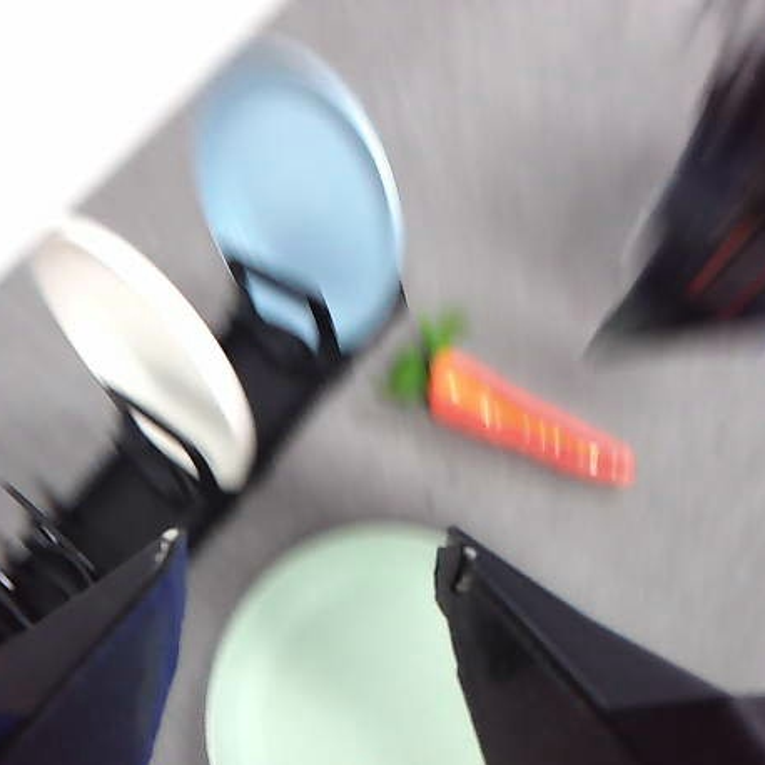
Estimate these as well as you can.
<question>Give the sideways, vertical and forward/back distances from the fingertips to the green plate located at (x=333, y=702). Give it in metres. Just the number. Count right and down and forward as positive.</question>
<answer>[0.011, 0.262, 0.255]</answer>
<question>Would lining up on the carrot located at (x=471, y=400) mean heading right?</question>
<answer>Yes.</answer>
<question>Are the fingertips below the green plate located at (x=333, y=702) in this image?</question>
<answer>No.</answer>
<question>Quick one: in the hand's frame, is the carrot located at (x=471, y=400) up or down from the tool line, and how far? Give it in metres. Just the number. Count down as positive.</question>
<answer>0.107</answer>
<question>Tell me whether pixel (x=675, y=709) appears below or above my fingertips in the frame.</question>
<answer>Below.</answer>
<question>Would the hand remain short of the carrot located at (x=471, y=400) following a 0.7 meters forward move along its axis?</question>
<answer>No.</answer>
